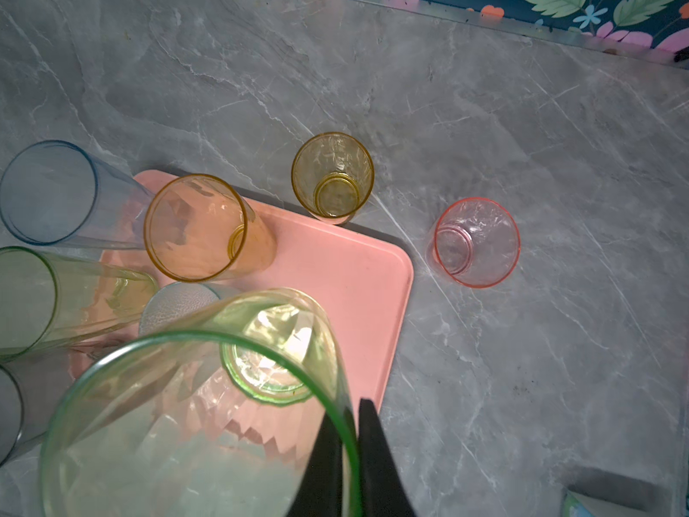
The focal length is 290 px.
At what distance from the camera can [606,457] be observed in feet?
1.14

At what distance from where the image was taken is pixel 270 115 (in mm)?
390

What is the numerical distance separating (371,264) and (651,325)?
1.159ft

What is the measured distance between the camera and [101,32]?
404mm

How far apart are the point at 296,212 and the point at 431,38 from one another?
29.3cm

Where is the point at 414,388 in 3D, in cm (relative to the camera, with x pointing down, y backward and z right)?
(14.8, -35.9, 8.6)

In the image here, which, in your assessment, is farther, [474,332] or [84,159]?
[474,332]

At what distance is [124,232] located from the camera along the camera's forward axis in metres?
0.27

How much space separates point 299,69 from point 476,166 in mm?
270

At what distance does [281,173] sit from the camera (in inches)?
15.10

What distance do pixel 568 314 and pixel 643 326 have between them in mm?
93

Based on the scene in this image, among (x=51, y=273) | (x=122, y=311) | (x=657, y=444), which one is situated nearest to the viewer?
(x=51, y=273)

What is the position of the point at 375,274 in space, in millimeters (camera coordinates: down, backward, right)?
(19, -367, 40)

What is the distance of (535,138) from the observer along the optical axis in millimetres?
379

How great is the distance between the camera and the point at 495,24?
0.41 m

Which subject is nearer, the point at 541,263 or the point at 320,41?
the point at 541,263

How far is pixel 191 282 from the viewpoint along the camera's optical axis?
0.751ft
